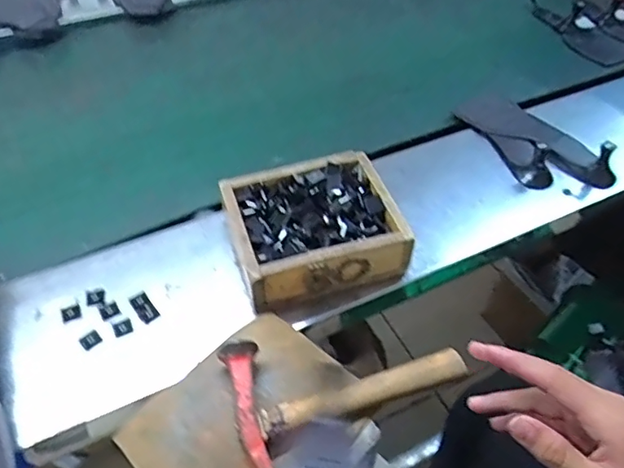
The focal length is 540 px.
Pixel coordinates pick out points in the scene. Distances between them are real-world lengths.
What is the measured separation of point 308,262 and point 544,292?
0.908 metres

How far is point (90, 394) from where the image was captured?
51.9 cm

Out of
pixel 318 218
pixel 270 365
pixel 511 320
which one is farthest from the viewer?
pixel 511 320

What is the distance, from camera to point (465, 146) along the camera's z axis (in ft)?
2.410

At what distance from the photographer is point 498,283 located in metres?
1.330

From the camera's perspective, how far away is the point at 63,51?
98.0 centimetres

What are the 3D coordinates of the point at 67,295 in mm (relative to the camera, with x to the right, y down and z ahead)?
(-262, 66, 586)

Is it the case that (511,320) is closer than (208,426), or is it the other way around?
(208,426)

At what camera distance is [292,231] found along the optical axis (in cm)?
59.9

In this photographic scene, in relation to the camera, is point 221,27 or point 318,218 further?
point 221,27

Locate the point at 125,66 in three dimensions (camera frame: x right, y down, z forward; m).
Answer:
(-0.347, -0.313, 1.015)

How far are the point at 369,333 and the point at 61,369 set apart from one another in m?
0.661

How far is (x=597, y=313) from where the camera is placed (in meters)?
0.934

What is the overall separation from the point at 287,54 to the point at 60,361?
67.9cm

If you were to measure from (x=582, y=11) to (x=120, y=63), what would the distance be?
913 mm

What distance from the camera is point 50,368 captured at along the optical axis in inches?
21.09

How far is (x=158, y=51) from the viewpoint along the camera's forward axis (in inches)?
40.39

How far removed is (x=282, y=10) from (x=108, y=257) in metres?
0.641

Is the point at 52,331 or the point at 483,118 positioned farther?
the point at 483,118

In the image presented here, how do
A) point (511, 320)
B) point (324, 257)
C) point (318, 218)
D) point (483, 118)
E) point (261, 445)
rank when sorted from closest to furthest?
point (261, 445) < point (324, 257) < point (318, 218) < point (483, 118) < point (511, 320)

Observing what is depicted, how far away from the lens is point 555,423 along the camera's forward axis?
0.382 metres

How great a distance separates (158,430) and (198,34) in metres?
0.799

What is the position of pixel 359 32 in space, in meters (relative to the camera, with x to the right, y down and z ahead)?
(0.088, -0.370, 0.999)
